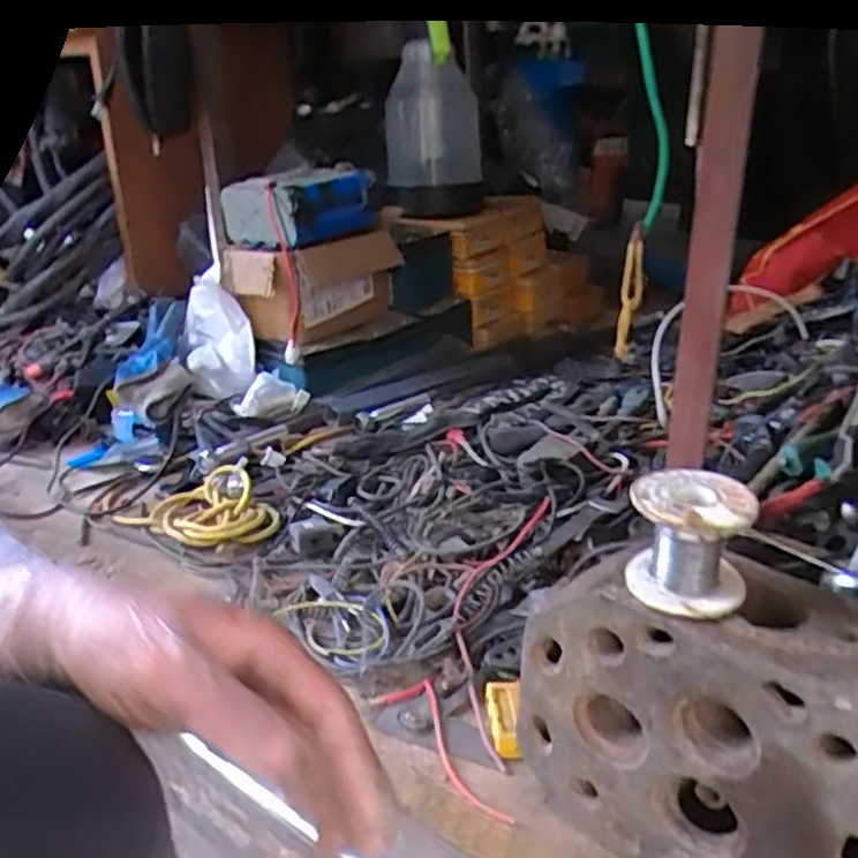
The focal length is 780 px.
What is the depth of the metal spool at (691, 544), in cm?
37.6
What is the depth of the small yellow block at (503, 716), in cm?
50.0
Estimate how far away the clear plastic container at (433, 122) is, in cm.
115.6
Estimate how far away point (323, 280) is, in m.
0.955
